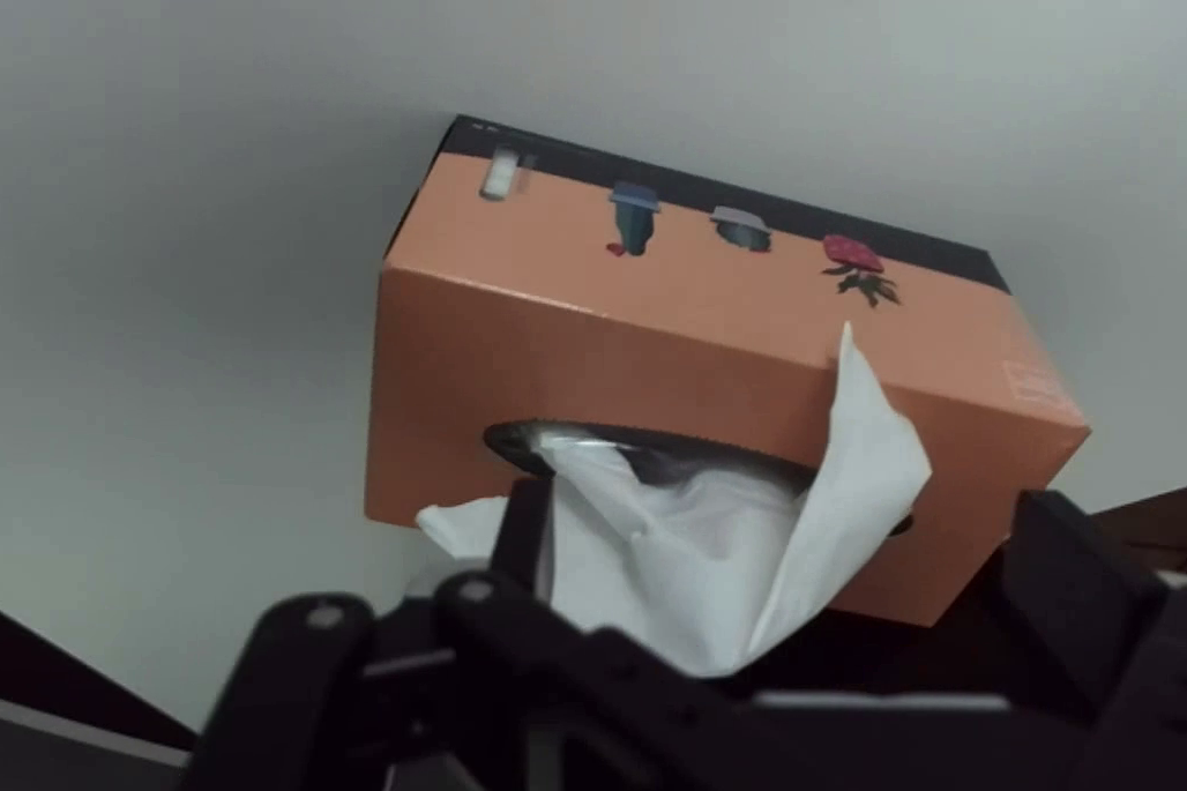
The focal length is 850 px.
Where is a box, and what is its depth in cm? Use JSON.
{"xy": [619, 292], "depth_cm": 27.0}
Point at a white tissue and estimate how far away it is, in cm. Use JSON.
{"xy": [701, 564], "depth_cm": 22.5}
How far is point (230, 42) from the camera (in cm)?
32.6
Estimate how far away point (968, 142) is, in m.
0.347
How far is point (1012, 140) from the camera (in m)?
0.345
